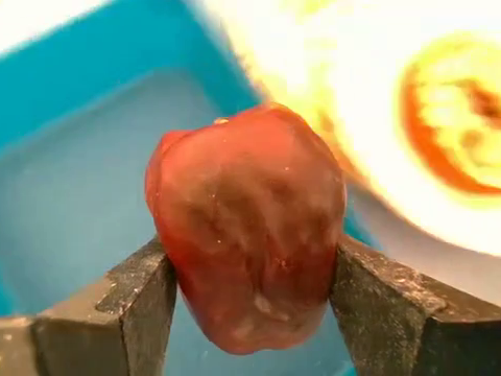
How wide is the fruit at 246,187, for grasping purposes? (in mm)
45 millimeters or so.
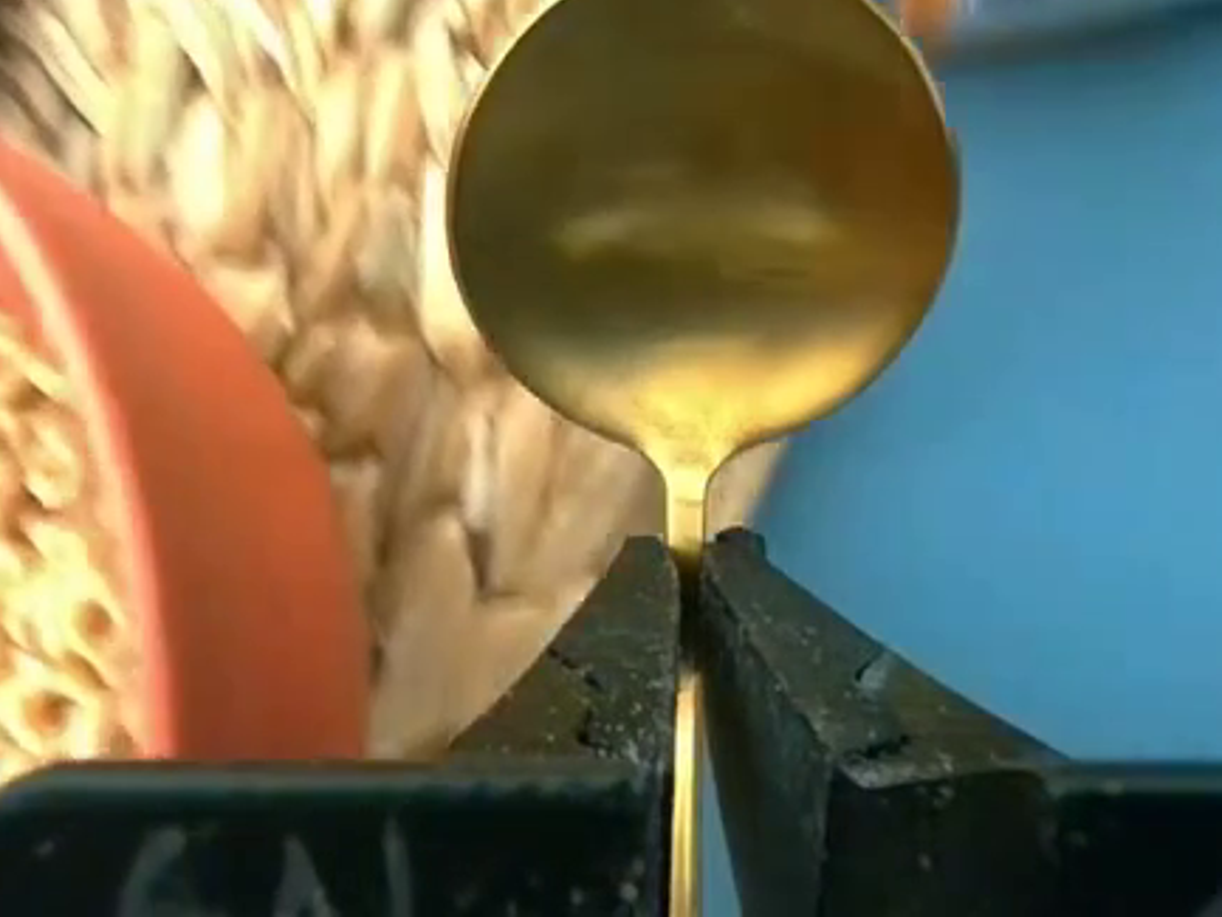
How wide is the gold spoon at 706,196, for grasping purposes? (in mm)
56 millimeters or so.
